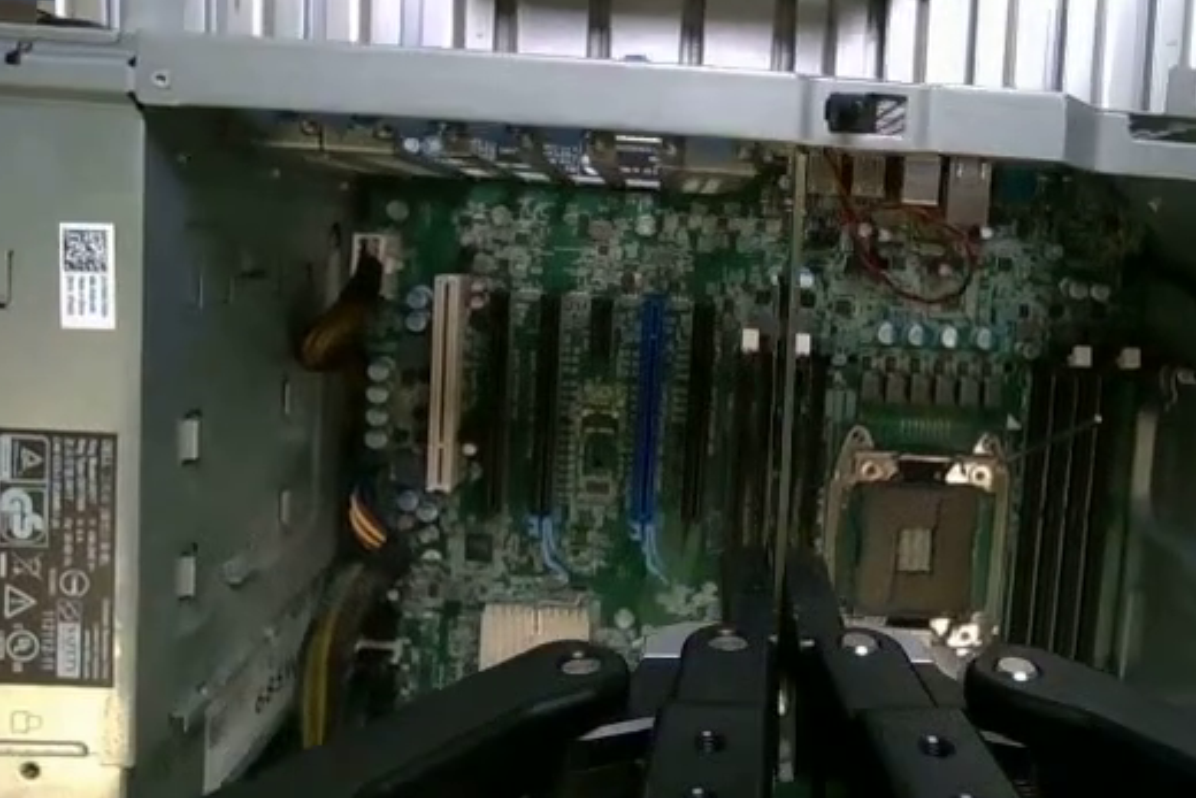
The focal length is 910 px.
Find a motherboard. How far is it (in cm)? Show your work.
Position in the image: (573, 405)
Edges: (361, 441), (1027, 405)
Apparent span = sqrt((1027 - 361)^2 + (441 - 405)^2) = 667 px
Physical span ≈ 27.5 cm
Depth = focal length * physical span / apparent span = 910 * 27.5 / 667 = 37.5 cm
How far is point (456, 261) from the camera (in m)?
0.367
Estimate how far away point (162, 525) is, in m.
0.235
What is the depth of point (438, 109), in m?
0.214
